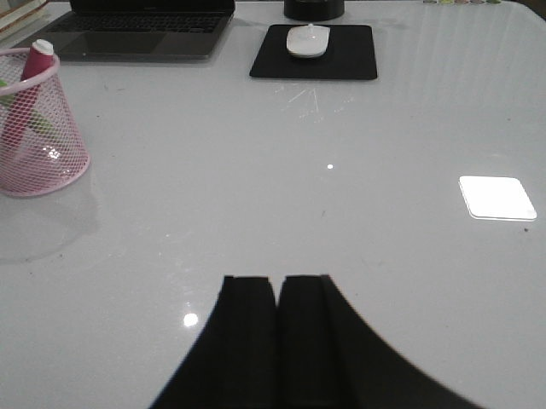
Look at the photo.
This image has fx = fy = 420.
Give me the direct distance from the pink holder @ 37,145 to the pink marker @ 37,62.
approx. 65 mm

Estimate how far from the lens the pink marker @ 37,62 is.
approx. 325 mm

please estimate depth for the surface at 452,216
approx. 332 mm

Check which of the pink holder @ 37,145 and the surface at 343,326 is farther from the camera.
the pink holder @ 37,145

Can you tell me whether the surface at 197,27 or the surface at 70,180 is closer to the camera?
the surface at 70,180

Roughly how much farther back than the surface at 423,354 is the surface at 183,144?
approx. 182 mm

